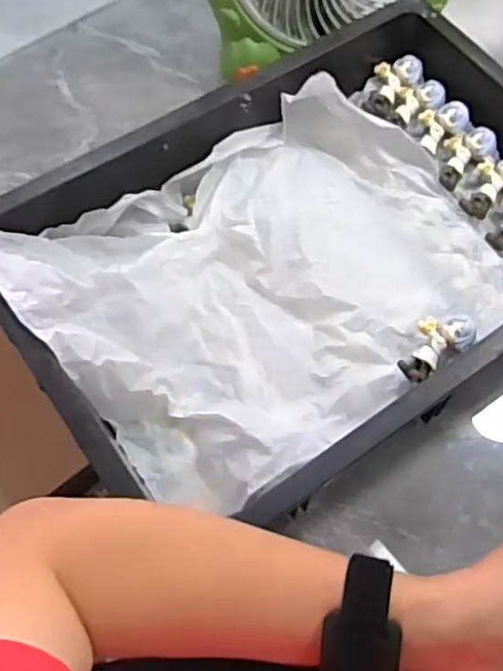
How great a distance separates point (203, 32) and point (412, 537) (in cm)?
54.7

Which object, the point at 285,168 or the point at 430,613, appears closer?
the point at 430,613

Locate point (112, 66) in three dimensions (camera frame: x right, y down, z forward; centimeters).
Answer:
(-13.8, -26.7, 68.3)

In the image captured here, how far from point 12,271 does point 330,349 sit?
231 millimetres

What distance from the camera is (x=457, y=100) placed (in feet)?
1.882

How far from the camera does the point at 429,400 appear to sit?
0.408 meters

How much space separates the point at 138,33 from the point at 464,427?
1.706ft

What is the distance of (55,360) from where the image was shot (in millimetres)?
427

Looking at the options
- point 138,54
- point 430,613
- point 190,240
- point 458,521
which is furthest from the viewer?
point 138,54

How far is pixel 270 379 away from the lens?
0.476 metres

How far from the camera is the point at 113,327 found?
1.564ft

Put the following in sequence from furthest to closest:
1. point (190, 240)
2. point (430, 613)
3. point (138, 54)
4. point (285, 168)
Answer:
point (138, 54)
point (285, 168)
point (190, 240)
point (430, 613)

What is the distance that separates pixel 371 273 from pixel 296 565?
0.289 meters

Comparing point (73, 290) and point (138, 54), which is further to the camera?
point (138, 54)

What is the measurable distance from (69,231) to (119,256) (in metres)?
0.041

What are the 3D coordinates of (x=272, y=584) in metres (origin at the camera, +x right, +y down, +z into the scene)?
(0.010, 0.114, 0.285)

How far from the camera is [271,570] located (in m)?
0.287

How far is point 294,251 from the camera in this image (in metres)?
0.505

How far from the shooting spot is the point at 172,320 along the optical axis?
487 mm

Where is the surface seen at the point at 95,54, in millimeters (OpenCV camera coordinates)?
(-155, -281, 691)

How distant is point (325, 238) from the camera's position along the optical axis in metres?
0.517

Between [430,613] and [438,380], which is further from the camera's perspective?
[438,380]

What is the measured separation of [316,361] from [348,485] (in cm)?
9.7
